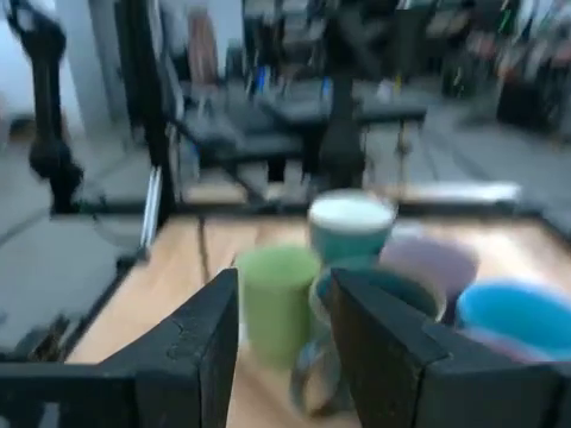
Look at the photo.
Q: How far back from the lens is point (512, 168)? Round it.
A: Around 333 centimeters.
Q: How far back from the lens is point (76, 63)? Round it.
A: Around 360 centimeters.
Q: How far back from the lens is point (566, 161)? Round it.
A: Around 346 centimeters.
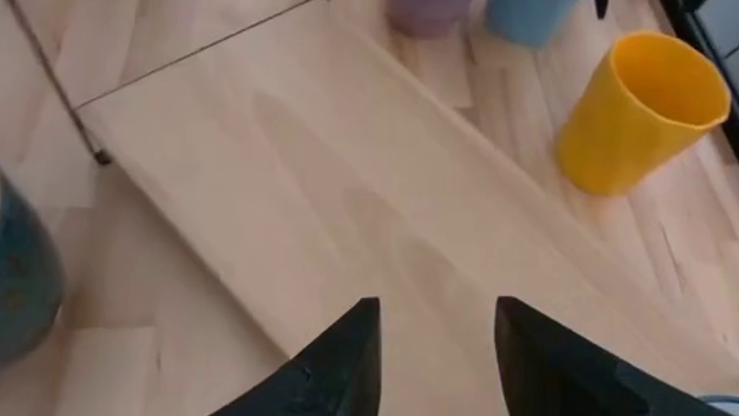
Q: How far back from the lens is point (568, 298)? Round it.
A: Around 29 centimeters.
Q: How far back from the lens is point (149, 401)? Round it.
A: Around 27 centimeters.
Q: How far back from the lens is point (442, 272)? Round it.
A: Around 29 centimeters.
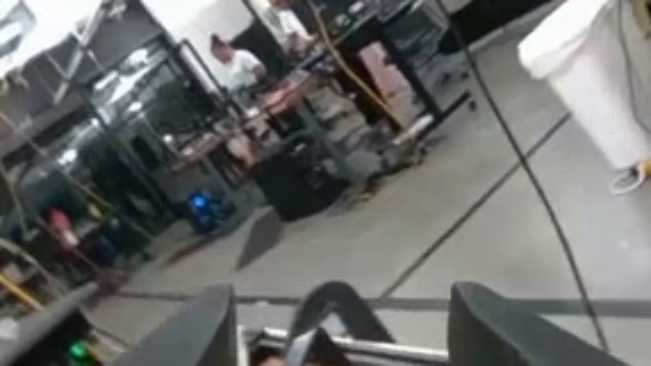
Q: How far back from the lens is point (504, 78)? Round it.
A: Around 495 centimeters.
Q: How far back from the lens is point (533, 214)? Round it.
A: Around 297 centimeters.
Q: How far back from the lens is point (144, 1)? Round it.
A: Around 543 centimeters.
